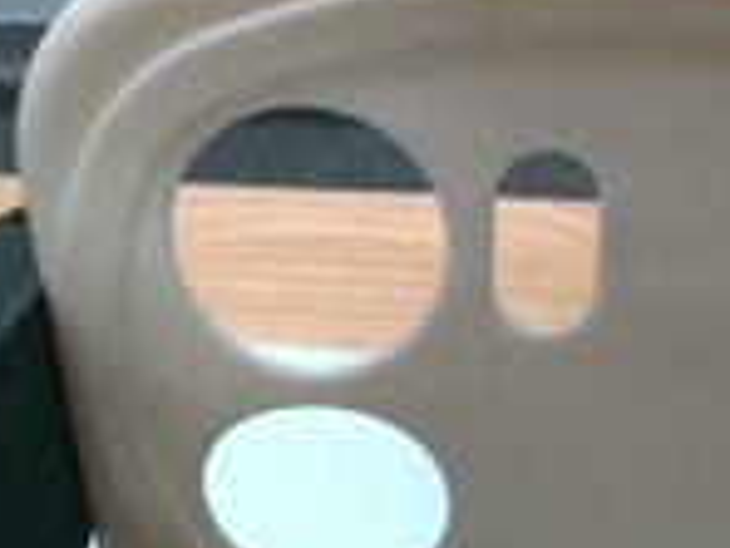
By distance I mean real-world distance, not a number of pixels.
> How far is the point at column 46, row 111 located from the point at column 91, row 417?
2.4 cm
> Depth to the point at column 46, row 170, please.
7.6 cm
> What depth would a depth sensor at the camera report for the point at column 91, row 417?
8.5 cm
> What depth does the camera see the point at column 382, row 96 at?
6.9 cm
